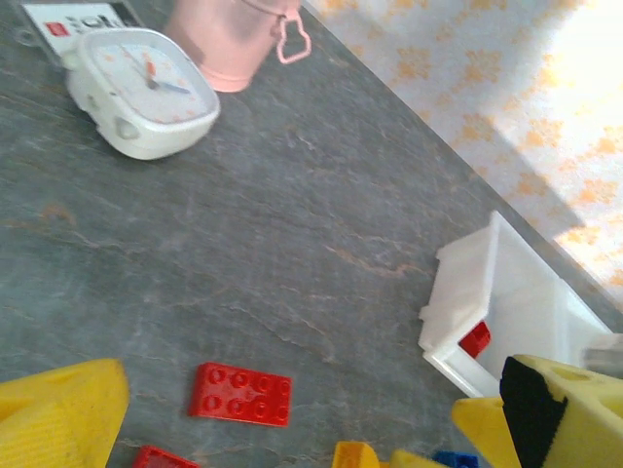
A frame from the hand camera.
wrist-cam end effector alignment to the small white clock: Left 12 cm, up 4 cm.
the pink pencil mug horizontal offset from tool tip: Left 7 cm.
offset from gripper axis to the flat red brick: Left 5 cm, down 13 cm.
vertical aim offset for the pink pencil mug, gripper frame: Up 8 cm.
